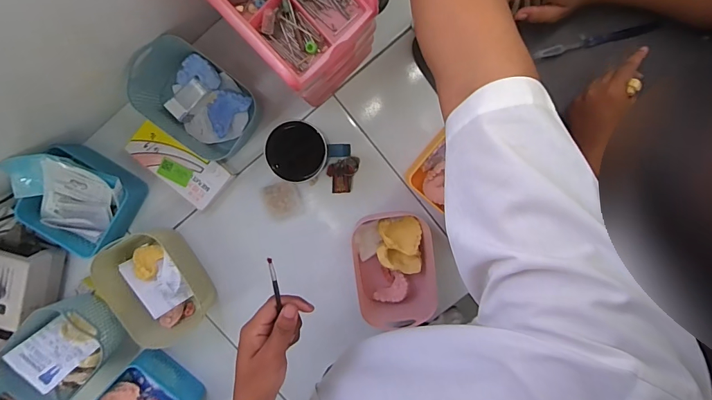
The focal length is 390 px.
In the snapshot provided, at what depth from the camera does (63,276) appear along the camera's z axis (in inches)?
25.14

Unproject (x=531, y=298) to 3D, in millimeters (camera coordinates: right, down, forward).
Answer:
(112, 63, 245)

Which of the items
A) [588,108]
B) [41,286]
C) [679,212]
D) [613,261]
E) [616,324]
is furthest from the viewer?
[679,212]

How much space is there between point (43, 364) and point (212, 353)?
239 millimetres

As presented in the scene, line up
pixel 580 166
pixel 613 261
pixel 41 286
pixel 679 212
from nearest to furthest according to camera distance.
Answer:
pixel 613 261
pixel 580 166
pixel 41 286
pixel 679 212

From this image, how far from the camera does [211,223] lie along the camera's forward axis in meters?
0.639

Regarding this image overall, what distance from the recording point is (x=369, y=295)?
25.35 inches

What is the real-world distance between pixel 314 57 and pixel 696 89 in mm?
670

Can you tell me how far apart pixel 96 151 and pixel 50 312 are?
252mm

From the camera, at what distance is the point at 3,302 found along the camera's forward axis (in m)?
0.567

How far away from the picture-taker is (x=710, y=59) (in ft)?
2.017

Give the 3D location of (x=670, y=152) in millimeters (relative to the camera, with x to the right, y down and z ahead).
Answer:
(612, -92, 752)

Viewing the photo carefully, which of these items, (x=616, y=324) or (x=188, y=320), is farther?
(x=188, y=320)

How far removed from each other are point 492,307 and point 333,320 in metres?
0.401

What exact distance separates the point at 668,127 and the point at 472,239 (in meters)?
0.694

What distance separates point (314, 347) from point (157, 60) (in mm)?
507

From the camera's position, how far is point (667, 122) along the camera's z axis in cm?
73.9

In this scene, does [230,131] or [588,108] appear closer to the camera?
[588,108]

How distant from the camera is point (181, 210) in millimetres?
628

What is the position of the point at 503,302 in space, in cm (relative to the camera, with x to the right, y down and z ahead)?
(10.4, 7.2, 27.1)

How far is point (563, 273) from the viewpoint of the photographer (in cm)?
23.8

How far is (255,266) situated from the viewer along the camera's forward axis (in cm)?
64.6
